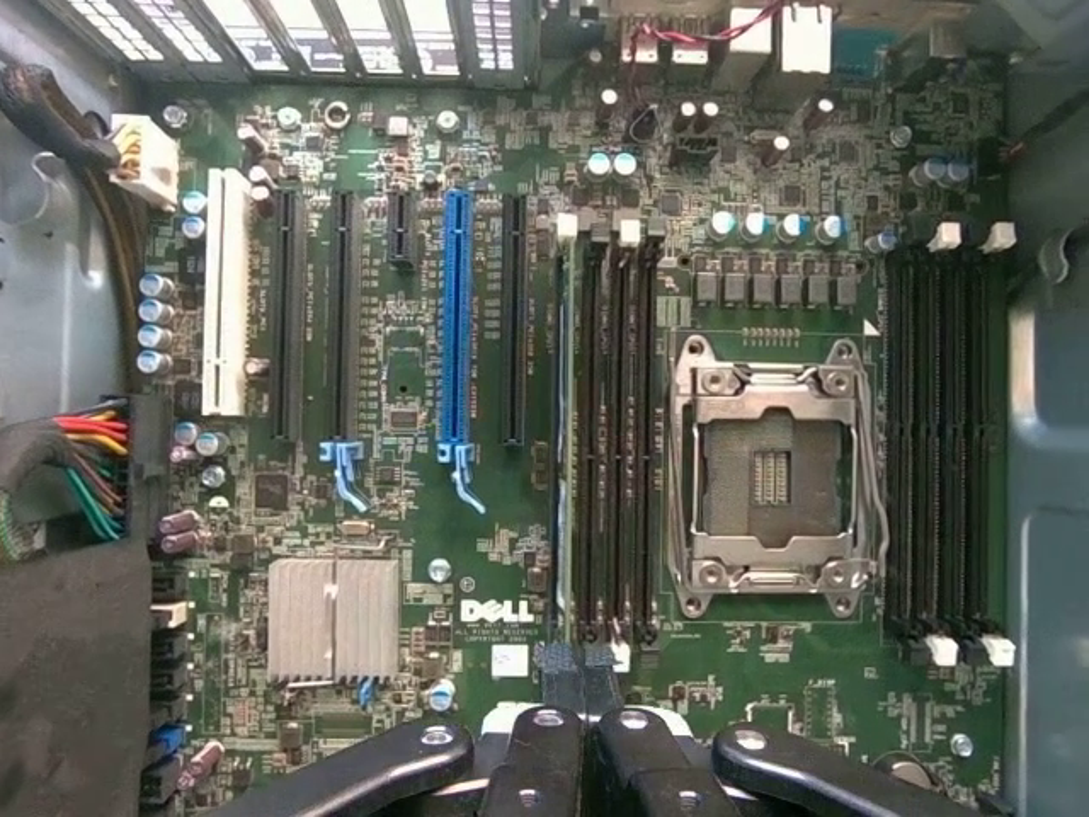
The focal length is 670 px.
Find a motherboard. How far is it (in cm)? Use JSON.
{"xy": [606, 358], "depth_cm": 24.7}
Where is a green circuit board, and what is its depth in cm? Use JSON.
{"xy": [769, 659], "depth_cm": 24.8}
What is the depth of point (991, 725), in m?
0.251
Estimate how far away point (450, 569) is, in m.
0.245
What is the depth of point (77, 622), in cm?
18.4
